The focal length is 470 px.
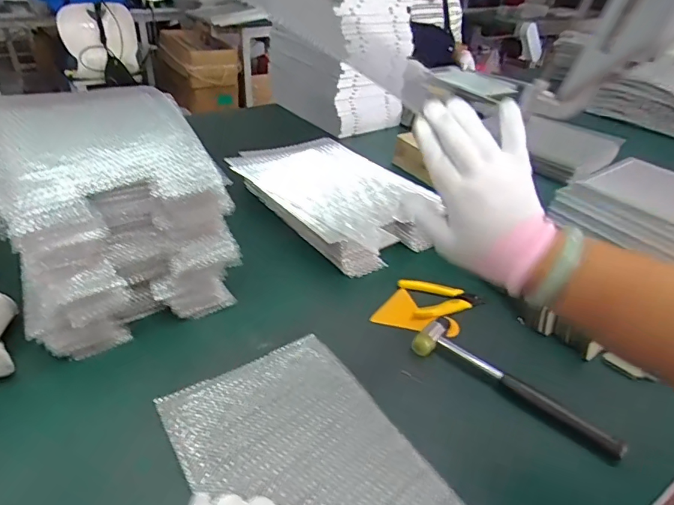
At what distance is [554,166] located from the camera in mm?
1035

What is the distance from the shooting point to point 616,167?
847 millimetres

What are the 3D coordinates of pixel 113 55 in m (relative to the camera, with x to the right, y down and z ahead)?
(-1.044, -0.920, 2.146)

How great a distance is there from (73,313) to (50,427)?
0.129 m

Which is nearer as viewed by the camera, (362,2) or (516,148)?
(516,148)

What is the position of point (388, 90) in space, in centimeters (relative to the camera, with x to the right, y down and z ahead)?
(12.6, -40.3, 115.7)

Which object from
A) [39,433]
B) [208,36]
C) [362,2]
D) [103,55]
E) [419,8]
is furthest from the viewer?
[208,36]

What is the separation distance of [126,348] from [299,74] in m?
0.854

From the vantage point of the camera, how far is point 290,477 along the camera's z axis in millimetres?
430

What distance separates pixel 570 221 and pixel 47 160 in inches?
30.13

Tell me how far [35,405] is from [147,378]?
116mm

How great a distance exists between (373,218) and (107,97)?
0.396 metres

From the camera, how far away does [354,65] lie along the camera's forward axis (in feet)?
3.518

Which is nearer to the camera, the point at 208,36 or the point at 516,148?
the point at 516,148

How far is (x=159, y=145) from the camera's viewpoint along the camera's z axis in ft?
1.663

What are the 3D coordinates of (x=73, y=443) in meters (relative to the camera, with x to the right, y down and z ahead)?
(-0.286, 0.208, 0.499)

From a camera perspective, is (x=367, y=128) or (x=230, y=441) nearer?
(x=230, y=441)

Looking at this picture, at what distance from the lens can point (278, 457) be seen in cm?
44.5

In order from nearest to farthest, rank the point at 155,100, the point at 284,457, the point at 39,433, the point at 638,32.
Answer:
1. the point at 638,32
2. the point at 284,457
3. the point at 39,433
4. the point at 155,100

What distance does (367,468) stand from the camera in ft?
1.444

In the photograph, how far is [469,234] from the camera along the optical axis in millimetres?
389

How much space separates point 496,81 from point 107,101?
1408 mm

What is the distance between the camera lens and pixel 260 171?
2.697 ft
